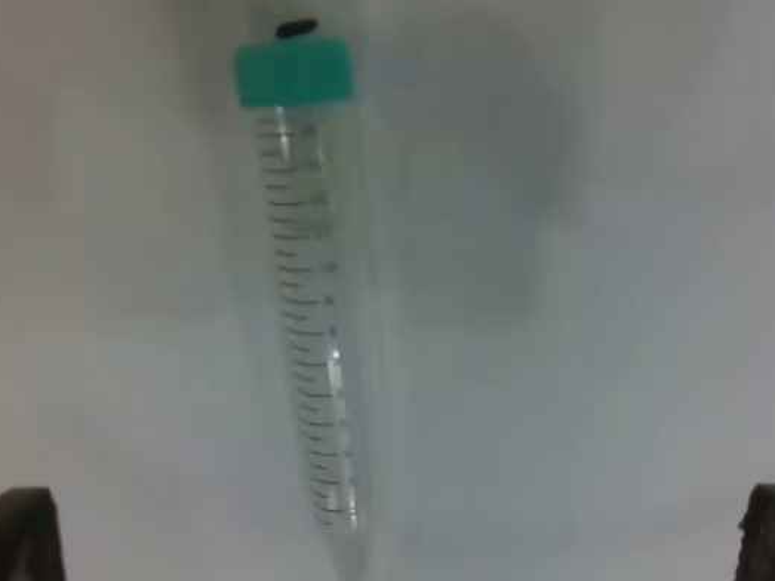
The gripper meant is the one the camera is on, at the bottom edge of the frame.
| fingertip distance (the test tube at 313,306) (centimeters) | 8.6 |
